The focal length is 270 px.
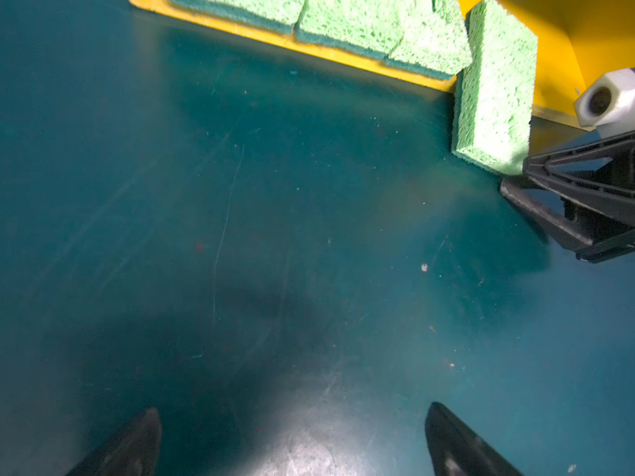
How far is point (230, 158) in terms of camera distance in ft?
0.463

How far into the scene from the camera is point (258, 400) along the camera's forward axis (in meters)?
0.118

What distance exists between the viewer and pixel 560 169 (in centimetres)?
29.8

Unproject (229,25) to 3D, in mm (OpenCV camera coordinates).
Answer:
(-52, -114, 156)

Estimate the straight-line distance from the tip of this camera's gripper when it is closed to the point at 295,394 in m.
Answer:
0.040

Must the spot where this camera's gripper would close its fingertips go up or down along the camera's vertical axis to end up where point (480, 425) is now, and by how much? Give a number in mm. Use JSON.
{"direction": "down", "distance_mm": 58}

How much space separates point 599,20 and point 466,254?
0.356 meters

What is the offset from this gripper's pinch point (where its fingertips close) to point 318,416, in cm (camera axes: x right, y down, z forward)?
(1.0, 2.7, 4.0)

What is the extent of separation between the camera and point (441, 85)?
9.52 inches

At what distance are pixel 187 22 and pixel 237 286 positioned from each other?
13.9cm

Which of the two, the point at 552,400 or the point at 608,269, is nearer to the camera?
the point at 552,400

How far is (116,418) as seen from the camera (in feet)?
0.304

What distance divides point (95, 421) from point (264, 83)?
0.176 metres

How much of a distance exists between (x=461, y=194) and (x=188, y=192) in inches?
7.95

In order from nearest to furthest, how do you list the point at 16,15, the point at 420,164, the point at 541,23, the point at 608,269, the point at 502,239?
the point at 16,15 → the point at 420,164 → the point at 502,239 → the point at 608,269 → the point at 541,23

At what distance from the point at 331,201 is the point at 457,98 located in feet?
0.493

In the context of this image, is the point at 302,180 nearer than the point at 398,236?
Yes

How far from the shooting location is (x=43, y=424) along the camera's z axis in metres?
0.082

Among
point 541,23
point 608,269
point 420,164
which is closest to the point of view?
point 420,164

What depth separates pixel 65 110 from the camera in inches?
4.35

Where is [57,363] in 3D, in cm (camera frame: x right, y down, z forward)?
(-9.8, 4.4, 8.8)

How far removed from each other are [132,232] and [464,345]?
20.9 centimetres

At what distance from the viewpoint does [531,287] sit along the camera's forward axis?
0.240 m

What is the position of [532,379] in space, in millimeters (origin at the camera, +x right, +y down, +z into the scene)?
(162, 100, 213)

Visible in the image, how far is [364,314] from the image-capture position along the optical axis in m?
0.157

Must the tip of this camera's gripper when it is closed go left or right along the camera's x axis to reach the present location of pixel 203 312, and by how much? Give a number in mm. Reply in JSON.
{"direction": "left", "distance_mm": 43}
